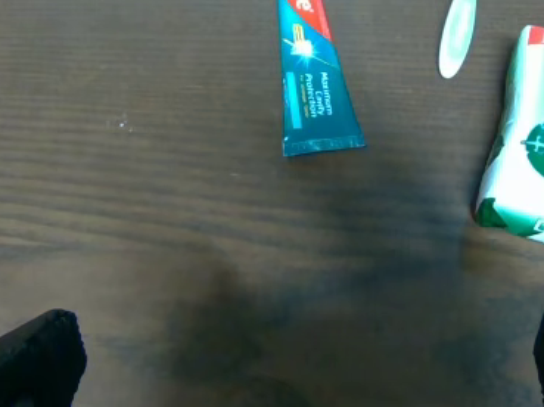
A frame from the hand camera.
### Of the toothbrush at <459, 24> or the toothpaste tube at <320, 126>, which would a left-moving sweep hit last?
The toothpaste tube.

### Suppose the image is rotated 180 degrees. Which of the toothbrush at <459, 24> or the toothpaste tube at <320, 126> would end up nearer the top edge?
The toothpaste tube.

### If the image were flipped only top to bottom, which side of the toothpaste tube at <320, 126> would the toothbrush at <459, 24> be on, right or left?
Right.

